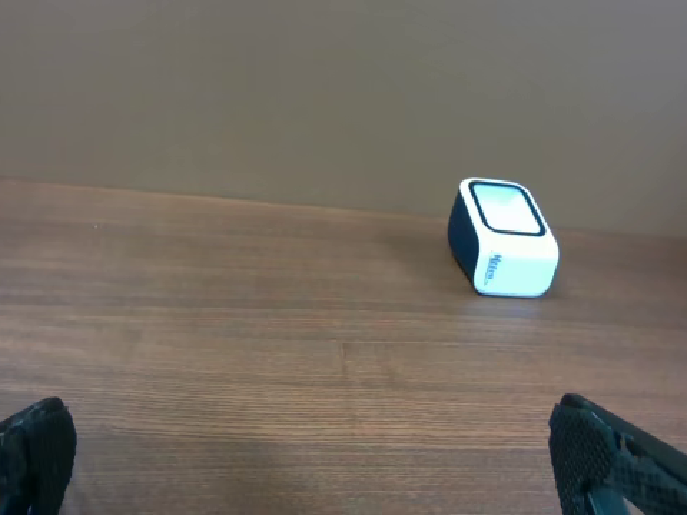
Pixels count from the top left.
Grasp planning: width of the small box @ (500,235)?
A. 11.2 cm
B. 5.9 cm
A
